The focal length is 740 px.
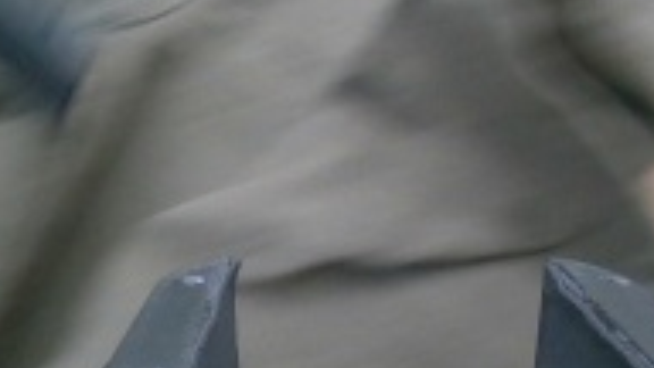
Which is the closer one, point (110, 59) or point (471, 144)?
point (471, 144)

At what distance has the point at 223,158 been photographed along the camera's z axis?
0.703 ft

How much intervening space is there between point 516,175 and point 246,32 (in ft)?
0.336

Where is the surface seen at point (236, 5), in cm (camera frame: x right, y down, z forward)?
(-2.9, -5.8, 25.1)

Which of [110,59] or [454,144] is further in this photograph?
[110,59]

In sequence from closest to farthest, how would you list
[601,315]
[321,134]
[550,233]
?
1. [601,315]
2. [550,233]
3. [321,134]

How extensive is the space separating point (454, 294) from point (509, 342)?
0.057 ft

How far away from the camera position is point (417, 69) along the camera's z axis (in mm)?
217

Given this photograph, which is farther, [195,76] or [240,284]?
[195,76]

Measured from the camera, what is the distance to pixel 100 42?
250 mm

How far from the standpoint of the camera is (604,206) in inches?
6.92

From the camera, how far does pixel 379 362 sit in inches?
6.43

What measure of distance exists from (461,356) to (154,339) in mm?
96

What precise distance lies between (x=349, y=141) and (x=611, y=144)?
6.8 cm

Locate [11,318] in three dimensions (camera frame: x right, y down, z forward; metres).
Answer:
(-0.085, 0.036, 0.196)

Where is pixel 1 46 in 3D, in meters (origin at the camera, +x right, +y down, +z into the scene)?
(-0.066, -0.028, 0.155)

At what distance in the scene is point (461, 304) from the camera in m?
0.168

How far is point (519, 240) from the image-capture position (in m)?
0.175

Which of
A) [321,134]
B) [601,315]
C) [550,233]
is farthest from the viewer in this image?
[321,134]

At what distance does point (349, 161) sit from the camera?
0.202 metres

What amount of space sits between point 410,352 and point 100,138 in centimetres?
11.8

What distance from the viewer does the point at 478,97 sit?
0.205m
